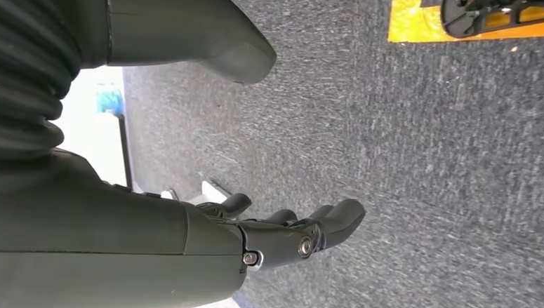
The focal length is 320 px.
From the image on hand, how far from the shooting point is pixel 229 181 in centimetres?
90.0

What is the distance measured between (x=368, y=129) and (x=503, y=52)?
0.696 ft

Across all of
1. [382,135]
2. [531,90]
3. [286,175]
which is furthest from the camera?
[286,175]

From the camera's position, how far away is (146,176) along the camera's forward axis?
148.7 centimetres

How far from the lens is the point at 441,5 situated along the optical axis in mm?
412

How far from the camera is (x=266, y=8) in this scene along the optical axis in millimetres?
679

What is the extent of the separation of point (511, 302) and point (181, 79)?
99.9cm

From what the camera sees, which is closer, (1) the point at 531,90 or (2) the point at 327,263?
(1) the point at 531,90

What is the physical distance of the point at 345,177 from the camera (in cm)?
57.9

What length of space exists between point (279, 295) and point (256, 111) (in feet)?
1.52

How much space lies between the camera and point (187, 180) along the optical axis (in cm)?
113.3

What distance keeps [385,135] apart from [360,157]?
0.06 meters

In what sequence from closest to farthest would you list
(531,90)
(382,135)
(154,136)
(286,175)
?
(531,90) → (382,135) → (286,175) → (154,136)

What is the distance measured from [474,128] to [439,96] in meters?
0.06

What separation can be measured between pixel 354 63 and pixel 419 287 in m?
0.38

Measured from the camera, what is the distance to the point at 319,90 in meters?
0.59

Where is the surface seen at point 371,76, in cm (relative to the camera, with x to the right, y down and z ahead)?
(16.2, -12.6, 50.7)

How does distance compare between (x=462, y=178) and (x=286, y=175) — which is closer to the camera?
(x=462, y=178)

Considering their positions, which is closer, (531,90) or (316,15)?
(531,90)

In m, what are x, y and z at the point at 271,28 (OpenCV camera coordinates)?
(-0.001, -0.269, 0.673)

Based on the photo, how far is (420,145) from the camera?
46.2cm

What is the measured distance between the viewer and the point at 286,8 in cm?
63.3

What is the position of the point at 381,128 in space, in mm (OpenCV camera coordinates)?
(178, -42, 506)
